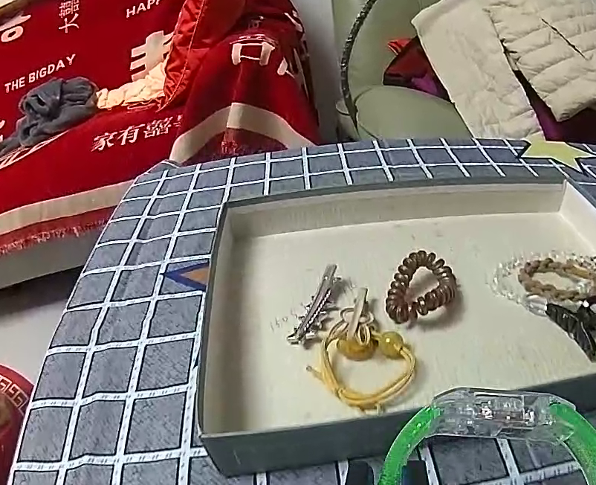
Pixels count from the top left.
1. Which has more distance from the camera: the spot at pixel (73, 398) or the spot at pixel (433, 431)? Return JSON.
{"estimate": "spot at pixel (73, 398)"}
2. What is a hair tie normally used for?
It is used to hold hair together, such as in a ponytail.
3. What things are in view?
Box, hair ties, hair clip, checked cloth, red cover, green chair, clothes
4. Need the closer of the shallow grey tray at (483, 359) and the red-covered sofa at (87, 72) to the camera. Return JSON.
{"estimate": "shallow grey tray"}
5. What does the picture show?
A shallow box holding hair ties and a hair clip sits on a table with a checked cloth, with red-covered seating and a green chair behind it.
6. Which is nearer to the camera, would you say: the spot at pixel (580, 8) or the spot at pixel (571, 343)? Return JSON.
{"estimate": "spot at pixel (571, 343)"}
